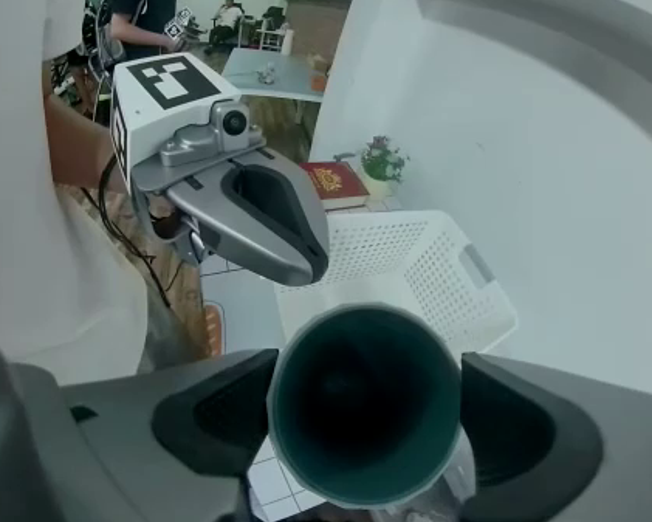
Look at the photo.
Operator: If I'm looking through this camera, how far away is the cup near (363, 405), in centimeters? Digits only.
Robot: 11.6
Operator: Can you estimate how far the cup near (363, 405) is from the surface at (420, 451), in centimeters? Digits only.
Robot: 4.0
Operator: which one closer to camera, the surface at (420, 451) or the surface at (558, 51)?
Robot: surface at (420, 451)
